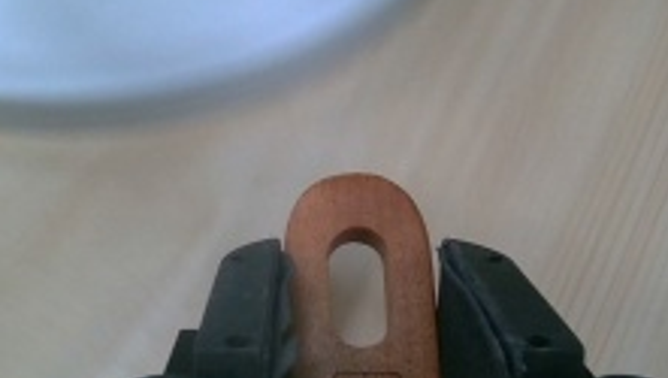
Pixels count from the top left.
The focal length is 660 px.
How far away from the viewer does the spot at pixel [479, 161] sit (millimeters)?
155
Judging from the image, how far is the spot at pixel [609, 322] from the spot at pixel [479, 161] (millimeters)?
45
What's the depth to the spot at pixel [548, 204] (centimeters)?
15.1
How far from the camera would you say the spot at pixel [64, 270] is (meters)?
0.134
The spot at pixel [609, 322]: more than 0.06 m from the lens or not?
Yes.
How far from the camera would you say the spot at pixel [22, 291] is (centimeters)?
13.1
